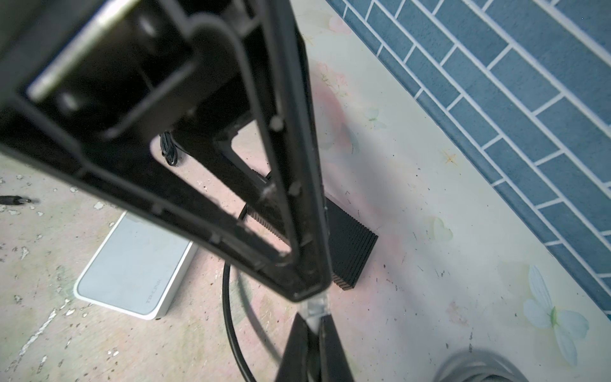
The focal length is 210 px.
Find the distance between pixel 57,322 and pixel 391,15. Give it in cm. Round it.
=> 63
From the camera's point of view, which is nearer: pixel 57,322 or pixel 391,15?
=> pixel 57,322
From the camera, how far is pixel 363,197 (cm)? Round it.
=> 31
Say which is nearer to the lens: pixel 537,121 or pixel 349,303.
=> pixel 349,303
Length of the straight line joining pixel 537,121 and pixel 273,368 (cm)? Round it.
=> 47
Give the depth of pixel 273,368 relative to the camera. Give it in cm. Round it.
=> 21
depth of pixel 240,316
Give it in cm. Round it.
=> 22
